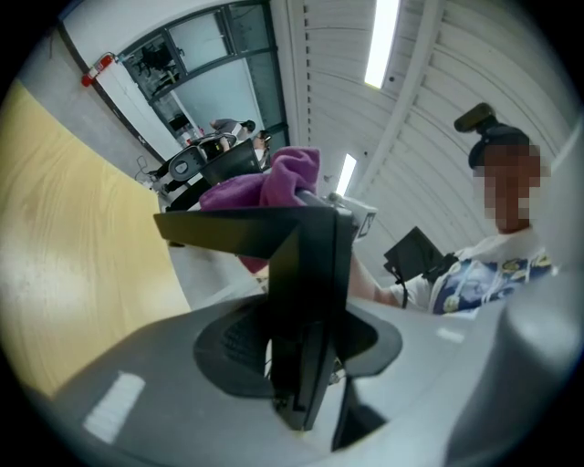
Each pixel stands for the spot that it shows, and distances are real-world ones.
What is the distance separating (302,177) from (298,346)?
0.495 ft

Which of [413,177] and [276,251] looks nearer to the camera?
[276,251]

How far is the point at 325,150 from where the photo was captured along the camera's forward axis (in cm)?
259.1

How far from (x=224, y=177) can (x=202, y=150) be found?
65.4 cm

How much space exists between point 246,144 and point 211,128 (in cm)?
185.6

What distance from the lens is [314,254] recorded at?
0.243 ft

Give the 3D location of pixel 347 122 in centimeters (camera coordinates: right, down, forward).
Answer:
(83.2, -164.1, 171.2)

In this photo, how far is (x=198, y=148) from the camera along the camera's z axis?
118.4 cm

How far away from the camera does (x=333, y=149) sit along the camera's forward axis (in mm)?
2374

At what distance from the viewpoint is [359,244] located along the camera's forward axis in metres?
3.486

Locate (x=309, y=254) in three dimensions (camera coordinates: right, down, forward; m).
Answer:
(0.009, 0.014, 0.074)

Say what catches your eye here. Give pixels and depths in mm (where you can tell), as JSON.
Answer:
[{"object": "phone", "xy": [415, 253]}, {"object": "cloth", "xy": [273, 184], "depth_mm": 128}]

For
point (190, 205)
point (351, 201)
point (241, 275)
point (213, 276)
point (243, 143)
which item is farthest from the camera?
point (241, 275)

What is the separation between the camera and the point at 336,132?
2040 millimetres

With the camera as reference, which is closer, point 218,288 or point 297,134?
point 218,288

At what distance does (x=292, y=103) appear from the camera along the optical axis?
2.032m

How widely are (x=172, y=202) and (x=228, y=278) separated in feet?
4.173

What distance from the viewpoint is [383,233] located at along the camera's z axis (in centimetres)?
242.8
